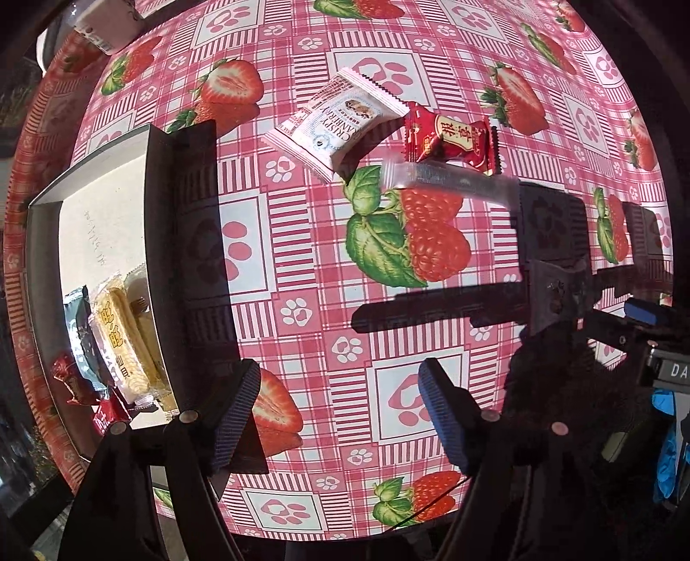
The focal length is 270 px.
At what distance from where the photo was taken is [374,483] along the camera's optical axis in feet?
0.673

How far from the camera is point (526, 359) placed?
0.193m

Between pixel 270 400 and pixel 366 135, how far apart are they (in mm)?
217

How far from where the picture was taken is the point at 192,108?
6.50 inches

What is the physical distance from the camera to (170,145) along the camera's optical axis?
167 mm

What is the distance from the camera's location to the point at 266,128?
0.553 feet

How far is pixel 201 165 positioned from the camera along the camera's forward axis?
17.2 cm

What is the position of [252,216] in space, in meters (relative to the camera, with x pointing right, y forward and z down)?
(-0.063, 0.177, -0.055)

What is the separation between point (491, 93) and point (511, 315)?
0.207 m

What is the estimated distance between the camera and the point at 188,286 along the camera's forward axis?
0.595 feet

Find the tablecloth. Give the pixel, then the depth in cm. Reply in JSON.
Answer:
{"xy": [302, 258], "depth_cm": 18.1}

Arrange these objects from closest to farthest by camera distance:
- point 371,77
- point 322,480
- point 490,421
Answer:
point 490,421 → point 371,77 → point 322,480

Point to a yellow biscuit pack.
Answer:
(123, 340)

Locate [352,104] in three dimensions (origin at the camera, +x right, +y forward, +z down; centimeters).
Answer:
(1.0, 16.5, -14.4)

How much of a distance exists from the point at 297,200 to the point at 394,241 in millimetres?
74

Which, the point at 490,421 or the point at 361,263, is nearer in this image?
the point at 490,421

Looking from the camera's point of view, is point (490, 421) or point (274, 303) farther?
point (274, 303)

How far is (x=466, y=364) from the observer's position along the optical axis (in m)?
0.192

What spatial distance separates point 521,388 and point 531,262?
118mm
